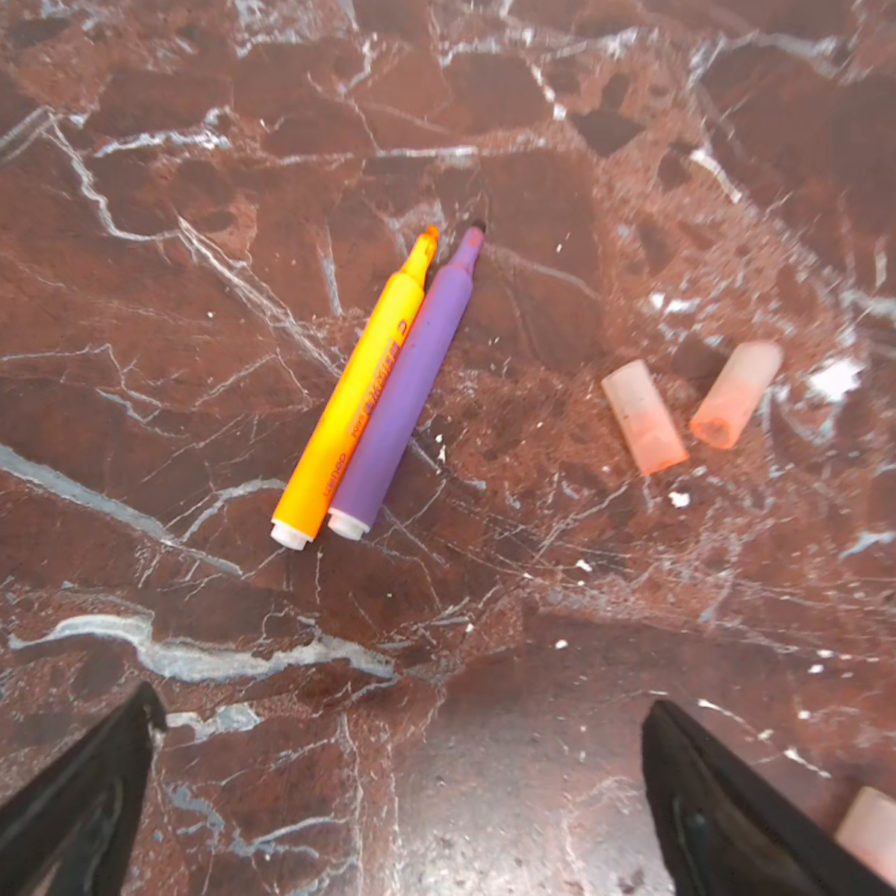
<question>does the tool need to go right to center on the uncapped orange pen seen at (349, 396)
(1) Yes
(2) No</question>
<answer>(2) No</answer>
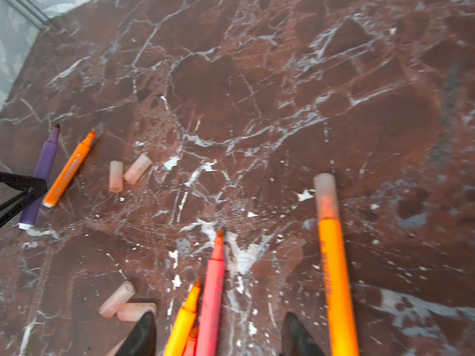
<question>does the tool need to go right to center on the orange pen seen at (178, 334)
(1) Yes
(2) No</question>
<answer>(2) No</answer>
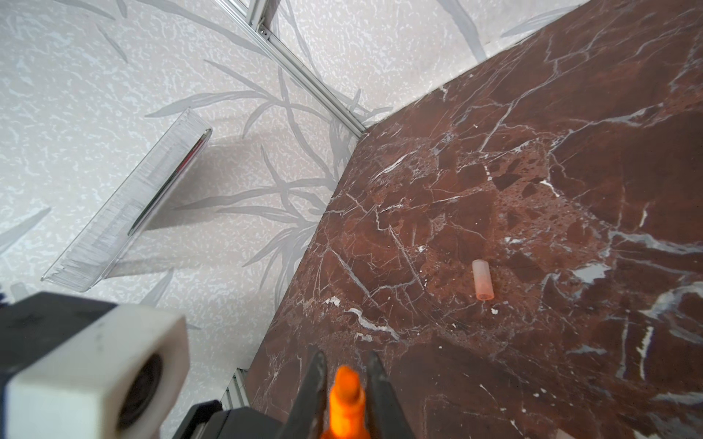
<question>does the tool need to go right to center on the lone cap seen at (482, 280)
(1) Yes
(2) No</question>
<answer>(1) Yes</answer>
